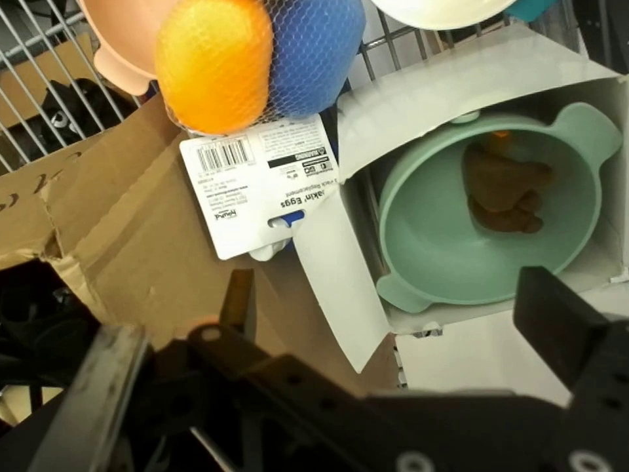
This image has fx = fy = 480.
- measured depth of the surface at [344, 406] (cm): 8.4
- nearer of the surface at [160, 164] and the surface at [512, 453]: surface at [512, 453]
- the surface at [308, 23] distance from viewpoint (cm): 27.1
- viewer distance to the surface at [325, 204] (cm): 26.7
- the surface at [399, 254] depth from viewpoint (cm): 30.8
